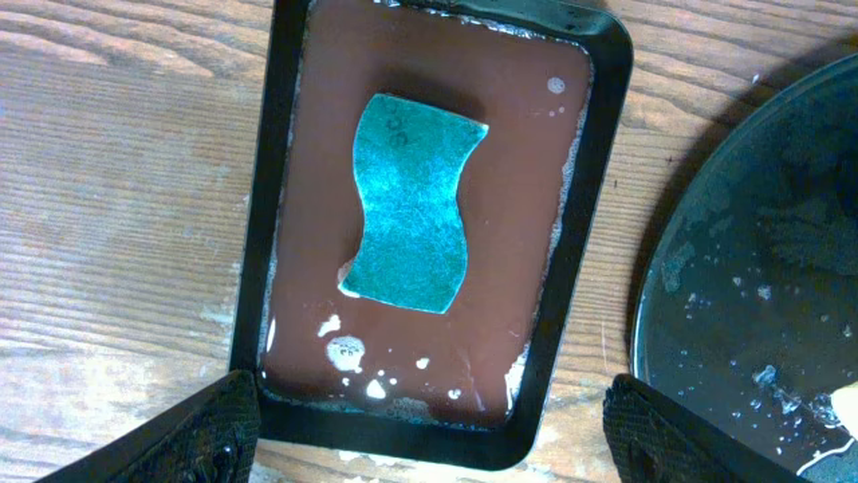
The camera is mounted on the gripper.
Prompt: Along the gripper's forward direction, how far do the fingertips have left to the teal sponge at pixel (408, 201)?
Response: I'd say 15.9 cm.

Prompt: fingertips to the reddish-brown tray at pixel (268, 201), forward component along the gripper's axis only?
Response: About 16.2 cm, forward only.

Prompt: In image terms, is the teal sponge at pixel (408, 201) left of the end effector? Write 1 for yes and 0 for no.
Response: 1

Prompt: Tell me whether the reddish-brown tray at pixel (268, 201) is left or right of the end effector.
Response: Pretty sure it's left.

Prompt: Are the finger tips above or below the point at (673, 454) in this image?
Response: The finger tips appear above the point at (673, 454) in the image.

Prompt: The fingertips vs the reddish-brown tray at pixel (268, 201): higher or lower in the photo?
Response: In the photo, the fingertips appear lower than the reddish-brown tray at pixel (268, 201).

